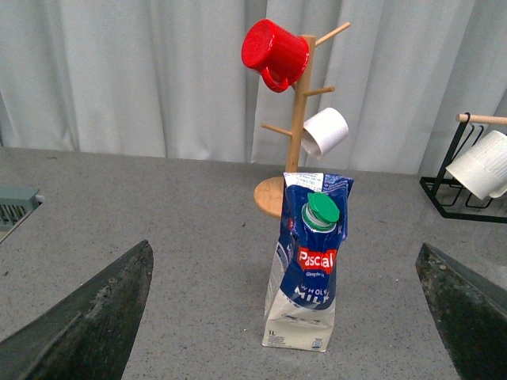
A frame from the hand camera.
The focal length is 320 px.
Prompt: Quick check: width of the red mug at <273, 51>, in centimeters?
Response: For the red mug at <273, 51>, the width is 9.3 cm.

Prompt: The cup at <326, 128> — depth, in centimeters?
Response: The distance between the lens and the cup at <326, 128> is 52.6 cm.

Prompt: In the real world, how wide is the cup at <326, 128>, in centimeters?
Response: The breadth of the cup at <326, 128> is about 8.5 cm.

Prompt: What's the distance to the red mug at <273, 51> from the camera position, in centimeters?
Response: The distance from the camera to the red mug at <273, 51> is 40.8 cm.

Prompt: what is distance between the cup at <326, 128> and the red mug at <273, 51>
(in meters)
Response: Going straight from the cup at <326, 128> to the red mug at <273, 51> covers 0.170 m.

